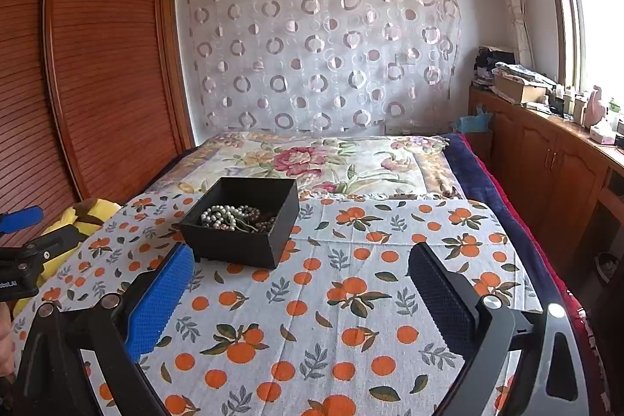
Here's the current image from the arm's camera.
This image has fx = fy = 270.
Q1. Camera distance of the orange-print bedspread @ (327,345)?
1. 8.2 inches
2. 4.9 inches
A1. 1

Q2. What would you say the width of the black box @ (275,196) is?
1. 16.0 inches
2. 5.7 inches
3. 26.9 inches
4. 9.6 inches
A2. 2

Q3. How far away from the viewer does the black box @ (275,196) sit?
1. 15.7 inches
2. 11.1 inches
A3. 1

